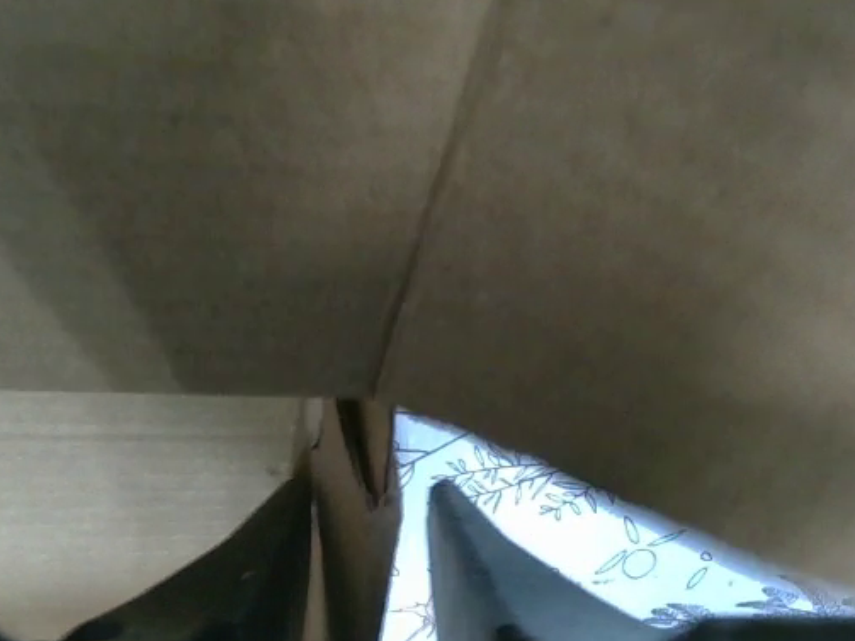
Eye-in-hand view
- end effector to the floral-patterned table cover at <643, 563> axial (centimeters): 0.7
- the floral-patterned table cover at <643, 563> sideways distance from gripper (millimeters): right 70
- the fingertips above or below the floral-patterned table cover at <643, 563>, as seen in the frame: above
